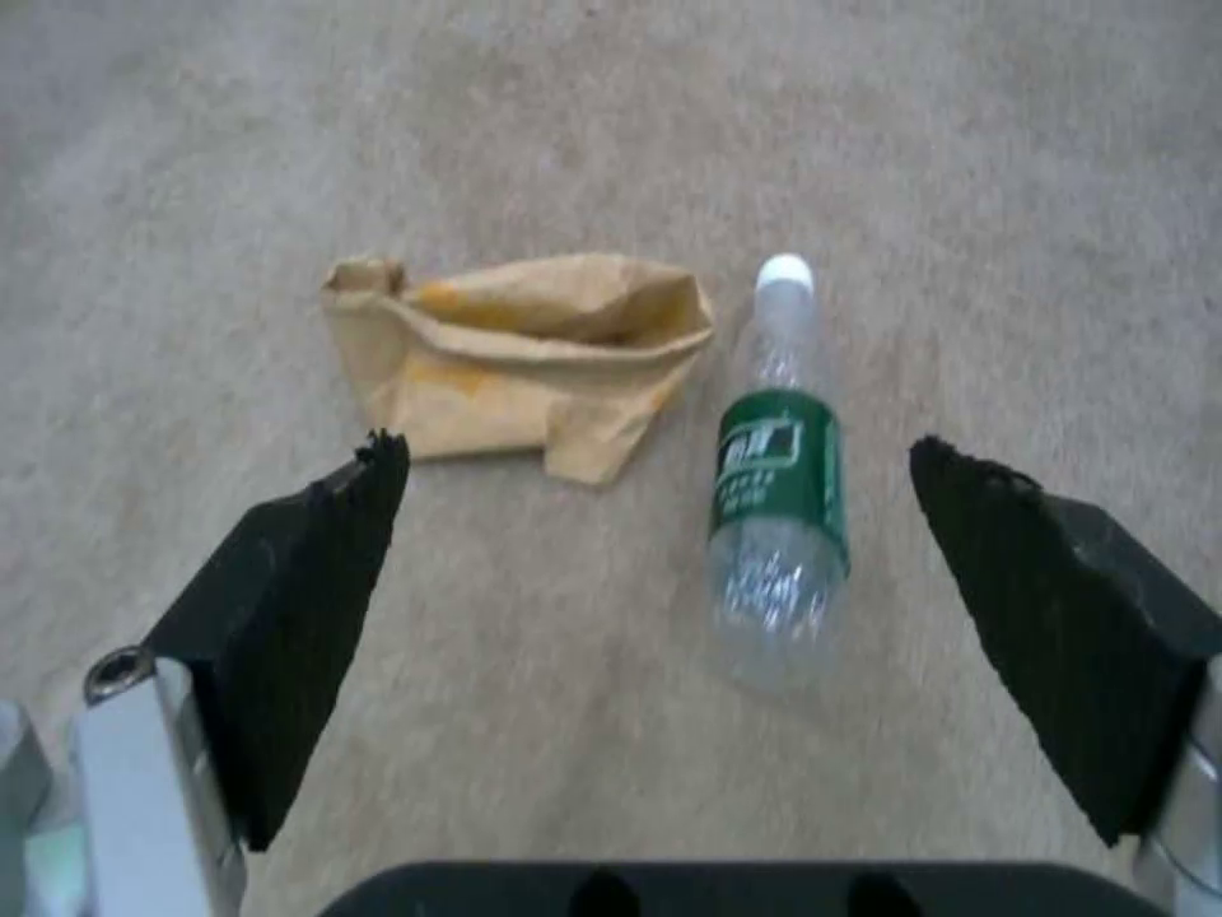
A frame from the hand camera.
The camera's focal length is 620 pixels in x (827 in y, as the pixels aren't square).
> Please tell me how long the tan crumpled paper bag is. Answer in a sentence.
The span of the tan crumpled paper bag along its longest direction is 172 mm.
